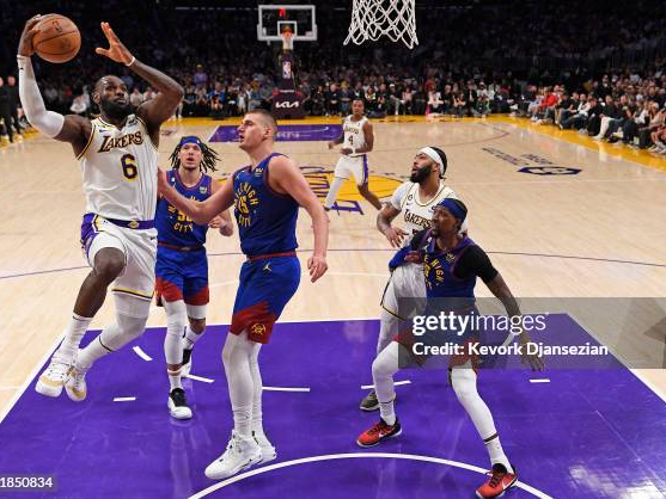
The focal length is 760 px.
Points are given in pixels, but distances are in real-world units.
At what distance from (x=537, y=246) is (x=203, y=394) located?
568cm

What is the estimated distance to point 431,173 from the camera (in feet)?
17.1

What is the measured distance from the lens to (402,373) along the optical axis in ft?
19.6

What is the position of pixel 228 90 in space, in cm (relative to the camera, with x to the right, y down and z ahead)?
(-399, -612, 2906)

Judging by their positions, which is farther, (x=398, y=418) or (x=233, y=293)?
(x=233, y=293)

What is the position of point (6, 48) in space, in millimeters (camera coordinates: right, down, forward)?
(-14156, -8737, 32864)

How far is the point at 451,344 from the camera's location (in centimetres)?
448

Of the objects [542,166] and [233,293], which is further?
[542,166]

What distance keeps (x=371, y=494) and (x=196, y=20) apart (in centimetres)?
3536

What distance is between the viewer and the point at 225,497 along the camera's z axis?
4261 mm

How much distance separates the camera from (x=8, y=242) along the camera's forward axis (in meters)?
10.2

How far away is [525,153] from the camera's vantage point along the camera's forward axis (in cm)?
1880

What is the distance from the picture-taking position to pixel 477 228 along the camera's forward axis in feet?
36.0

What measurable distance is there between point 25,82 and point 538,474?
370 centimetres

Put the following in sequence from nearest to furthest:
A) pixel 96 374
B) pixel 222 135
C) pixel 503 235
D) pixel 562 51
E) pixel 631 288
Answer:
pixel 96 374 < pixel 631 288 < pixel 503 235 < pixel 222 135 < pixel 562 51

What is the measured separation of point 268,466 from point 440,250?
1.68 metres

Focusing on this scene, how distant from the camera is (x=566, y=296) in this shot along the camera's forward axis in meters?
7.78

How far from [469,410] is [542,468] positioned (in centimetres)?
64

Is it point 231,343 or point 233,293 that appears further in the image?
point 233,293

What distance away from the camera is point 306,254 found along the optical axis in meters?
9.66

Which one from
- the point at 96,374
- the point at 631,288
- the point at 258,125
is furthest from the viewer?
the point at 631,288

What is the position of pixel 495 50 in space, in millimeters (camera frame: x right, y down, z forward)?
(7507, -9191, 35006)

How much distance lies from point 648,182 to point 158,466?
12230mm
